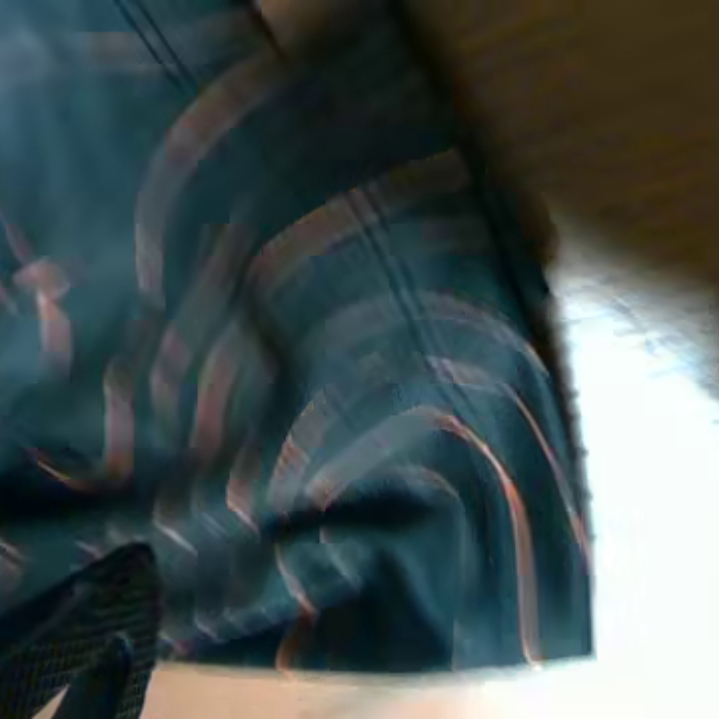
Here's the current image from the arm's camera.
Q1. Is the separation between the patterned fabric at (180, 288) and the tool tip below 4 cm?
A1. no

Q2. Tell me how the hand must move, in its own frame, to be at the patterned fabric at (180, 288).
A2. 5.6 cm to the left, 2.8 cm up and 5.7 cm forward

